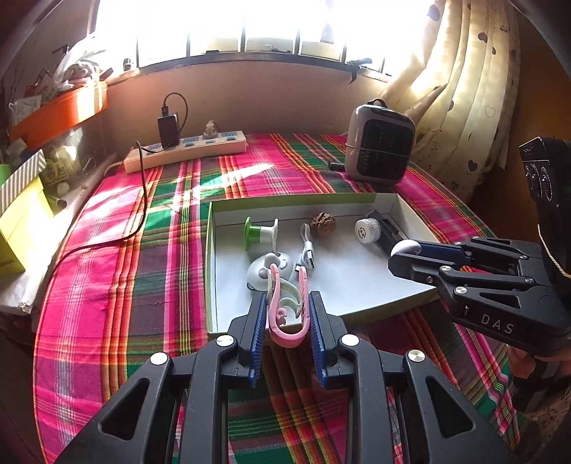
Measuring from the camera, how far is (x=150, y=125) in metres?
0.432

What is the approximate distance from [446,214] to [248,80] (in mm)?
537

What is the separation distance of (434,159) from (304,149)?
1.808 ft

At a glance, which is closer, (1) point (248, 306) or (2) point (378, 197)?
(1) point (248, 306)

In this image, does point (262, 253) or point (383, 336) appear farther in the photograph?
point (262, 253)

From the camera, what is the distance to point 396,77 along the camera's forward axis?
0.427m

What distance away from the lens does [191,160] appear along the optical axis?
14.65 inches

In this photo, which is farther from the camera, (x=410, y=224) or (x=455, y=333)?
(x=410, y=224)

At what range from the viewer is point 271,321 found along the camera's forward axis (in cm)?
10.4

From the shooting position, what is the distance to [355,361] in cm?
6.5

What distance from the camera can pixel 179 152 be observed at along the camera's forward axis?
35.8cm

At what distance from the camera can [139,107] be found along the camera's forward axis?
0.389m

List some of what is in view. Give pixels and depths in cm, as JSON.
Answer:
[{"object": "box", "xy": [357, 314], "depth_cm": 14.4}]

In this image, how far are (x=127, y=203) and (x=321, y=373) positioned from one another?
33.7 cm

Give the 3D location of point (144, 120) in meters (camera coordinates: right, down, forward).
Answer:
(-0.365, -0.314, 0.417)

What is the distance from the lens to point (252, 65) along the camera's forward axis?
0.412 m

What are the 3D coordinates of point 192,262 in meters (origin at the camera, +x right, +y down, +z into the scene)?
(-0.092, 0.020, 0.205)

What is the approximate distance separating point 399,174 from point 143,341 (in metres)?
0.421
